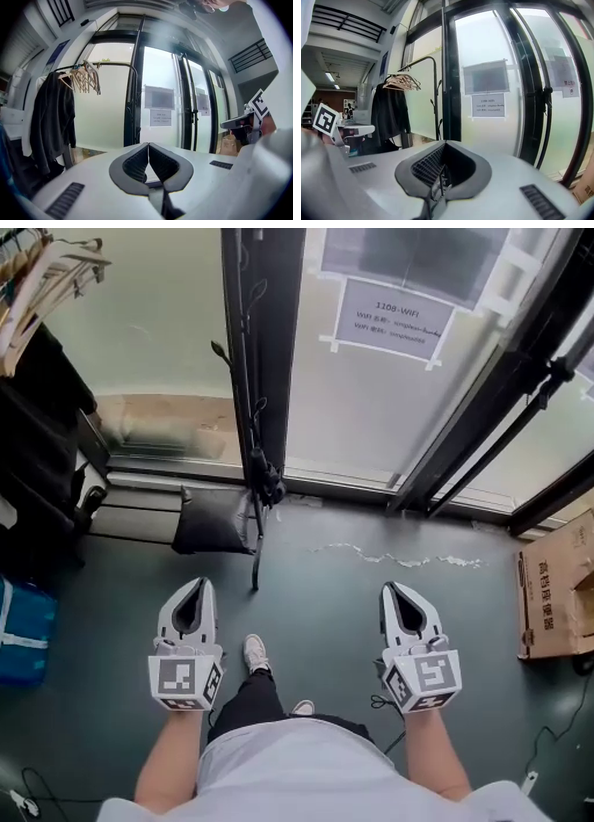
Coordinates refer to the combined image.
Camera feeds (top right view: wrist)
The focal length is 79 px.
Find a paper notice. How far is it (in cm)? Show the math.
Pixel: (488, 104)
Edges: (471, 105), (504, 105)
Size in pixels = 504 - 471 = 33 px
Real size ~ 29.5 cm
Depth = focal length * real size / size in pixels = 79 * 29.5 / 33 = 70.6 cm
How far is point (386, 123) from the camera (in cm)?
73.4
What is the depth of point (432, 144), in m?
0.10
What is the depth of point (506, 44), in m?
0.59
